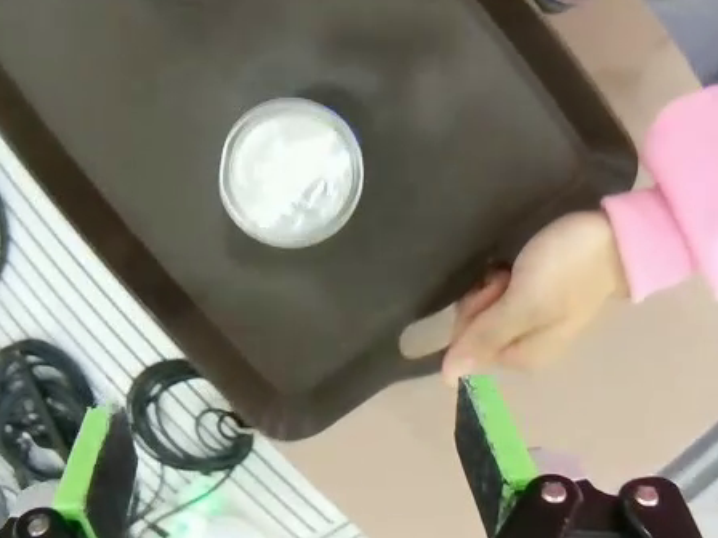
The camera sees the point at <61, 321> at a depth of 0.742 meters.
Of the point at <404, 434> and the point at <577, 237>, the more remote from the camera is the point at <404, 434>.
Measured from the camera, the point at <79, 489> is 0.100 meters away.
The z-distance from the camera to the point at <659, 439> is 0.605 meters.
